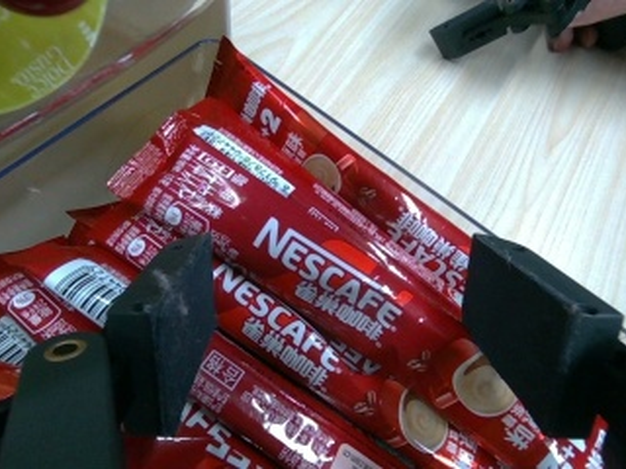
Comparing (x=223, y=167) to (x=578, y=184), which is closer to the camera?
(x=223, y=167)

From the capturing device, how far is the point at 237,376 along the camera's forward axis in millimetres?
99

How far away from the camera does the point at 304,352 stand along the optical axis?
0.103 m

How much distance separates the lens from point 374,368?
105 mm

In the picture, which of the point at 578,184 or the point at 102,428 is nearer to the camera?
the point at 102,428

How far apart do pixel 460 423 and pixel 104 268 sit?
9.4 cm

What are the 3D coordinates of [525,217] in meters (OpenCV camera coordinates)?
(0.107, -0.008, 0.217)

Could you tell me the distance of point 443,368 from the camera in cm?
10.0

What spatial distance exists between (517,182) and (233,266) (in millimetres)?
180

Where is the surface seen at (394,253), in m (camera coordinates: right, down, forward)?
(0.022, 0.005, 0.117)

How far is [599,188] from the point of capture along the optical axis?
234 mm

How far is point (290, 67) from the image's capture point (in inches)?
10.10

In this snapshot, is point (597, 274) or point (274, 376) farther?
point (597, 274)

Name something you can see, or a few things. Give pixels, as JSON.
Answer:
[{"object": "clear tray", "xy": [36, 184]}]

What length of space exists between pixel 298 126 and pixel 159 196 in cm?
4.6

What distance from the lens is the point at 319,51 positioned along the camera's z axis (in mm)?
268

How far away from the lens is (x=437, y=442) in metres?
0.102

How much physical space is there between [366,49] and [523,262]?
0.762 feet
